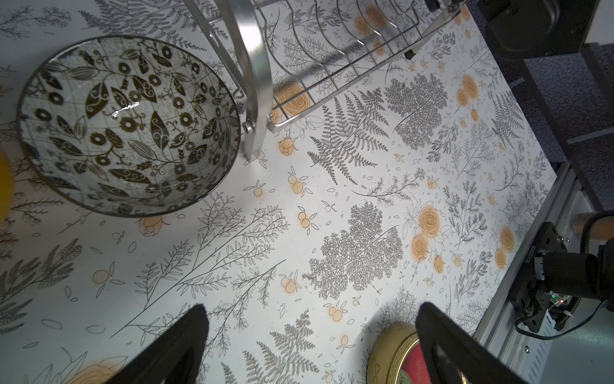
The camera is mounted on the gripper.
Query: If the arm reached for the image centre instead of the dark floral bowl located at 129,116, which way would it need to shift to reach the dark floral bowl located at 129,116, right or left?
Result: left
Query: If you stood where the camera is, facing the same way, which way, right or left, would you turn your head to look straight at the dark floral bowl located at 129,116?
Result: left
